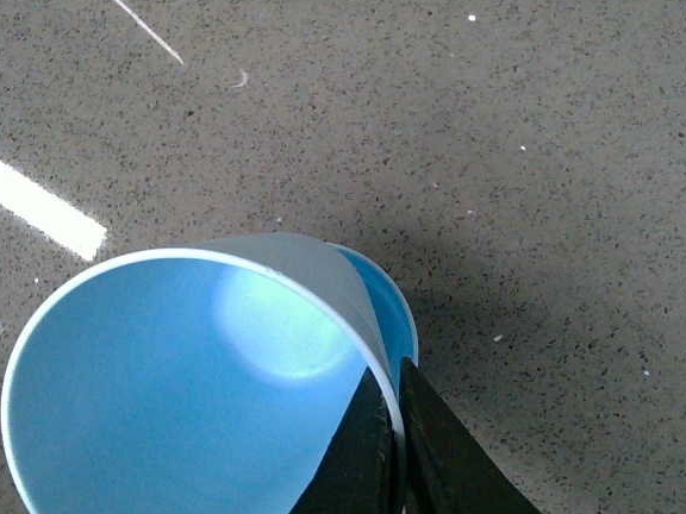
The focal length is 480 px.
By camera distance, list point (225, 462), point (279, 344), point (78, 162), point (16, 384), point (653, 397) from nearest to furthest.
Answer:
point (16, 384) < point (225, 462) < point (279, 344) < point (653, 397) < point (78, 162)

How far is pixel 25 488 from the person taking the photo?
90 mm

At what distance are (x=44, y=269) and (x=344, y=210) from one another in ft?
0.574

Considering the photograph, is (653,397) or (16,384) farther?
(653,397)

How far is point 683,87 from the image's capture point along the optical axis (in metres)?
0.237

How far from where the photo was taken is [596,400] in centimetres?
22.5

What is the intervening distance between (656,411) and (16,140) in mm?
375

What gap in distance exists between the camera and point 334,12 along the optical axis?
26.6 centimetres

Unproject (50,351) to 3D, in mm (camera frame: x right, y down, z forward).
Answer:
(-60, 20, 96)

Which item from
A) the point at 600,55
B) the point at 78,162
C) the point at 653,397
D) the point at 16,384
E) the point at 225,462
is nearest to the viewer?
the point at 16,384

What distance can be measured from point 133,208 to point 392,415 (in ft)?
0.750

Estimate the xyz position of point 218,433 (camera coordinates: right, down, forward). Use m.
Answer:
(-0.039, 0.056, 0.147)

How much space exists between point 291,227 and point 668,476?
0.217m

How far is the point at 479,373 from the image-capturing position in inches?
9.17

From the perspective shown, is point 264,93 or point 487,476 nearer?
point 487,476

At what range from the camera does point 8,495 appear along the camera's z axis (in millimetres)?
252

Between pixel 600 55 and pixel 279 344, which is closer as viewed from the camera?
pixel 279 344

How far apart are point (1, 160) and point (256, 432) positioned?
24.4 centimetres

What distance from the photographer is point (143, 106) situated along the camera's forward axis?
0.271 meters

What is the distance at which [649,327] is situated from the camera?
22.6 cm

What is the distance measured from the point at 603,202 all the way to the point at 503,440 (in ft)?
0.417

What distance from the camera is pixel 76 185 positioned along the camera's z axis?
0.271 m

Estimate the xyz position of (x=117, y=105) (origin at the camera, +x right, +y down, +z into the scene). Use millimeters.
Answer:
(-131, -88, 273)
